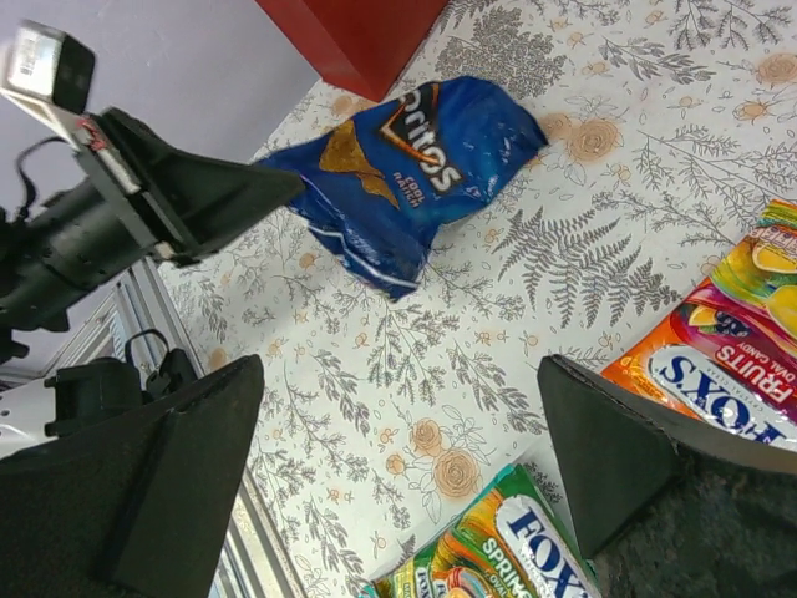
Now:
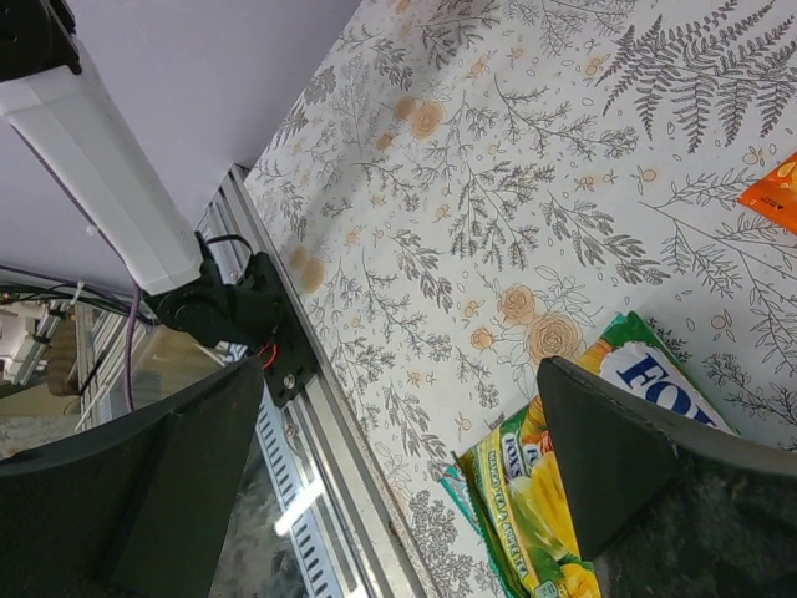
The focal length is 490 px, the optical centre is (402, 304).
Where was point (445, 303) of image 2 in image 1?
[362, 427]
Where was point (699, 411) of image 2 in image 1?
[565, 565]
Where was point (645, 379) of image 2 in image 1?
[528, 532]
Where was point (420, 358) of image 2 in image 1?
[339, 476]
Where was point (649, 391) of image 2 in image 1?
[530, 543]
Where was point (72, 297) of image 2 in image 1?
out of view
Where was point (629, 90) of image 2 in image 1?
[518, 264]
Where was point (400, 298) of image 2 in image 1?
[321, 416]
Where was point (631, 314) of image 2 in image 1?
[518, 466]
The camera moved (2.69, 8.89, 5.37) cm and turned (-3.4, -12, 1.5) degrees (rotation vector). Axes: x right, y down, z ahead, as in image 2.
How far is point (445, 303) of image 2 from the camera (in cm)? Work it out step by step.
In image 1: (362, 427)
Lens distortion: small
Corrected for the turn = (362, 427) rotated by (3.4, 12, -1.5) degrees = (468, 397)
Parallax in y = 397 - 303 = 94 px
Pixels from centre = 397 - 304 = 93 px
Depth = (focal length · move down - pixels from centre · move ahead) / parallax = (490 · 8.89 - 93 · 5.37) / 94 = (4356.1 - 499.41) / 94 = 3856.69 / 94 = 41.0 cm
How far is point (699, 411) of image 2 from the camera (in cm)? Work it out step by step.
In image 1: (565, 565)
Lens distortion: small
Corrected for the turn = (565, 565) rotated by (3.4, 12, -1.5) degrees = (689, 546)
Parallax in y = 546 - 411 = 135 px
Pixels from centre = 546 - 304 = 242 px
Depth = (focal length · move down - pixels from centre · move ahead) / parallax = (490 · 8.89 - 242 · 5.37) / 135 = (4356.1 - 1299.54) / 135 = 3056.56 / 135 = 22.6 cm
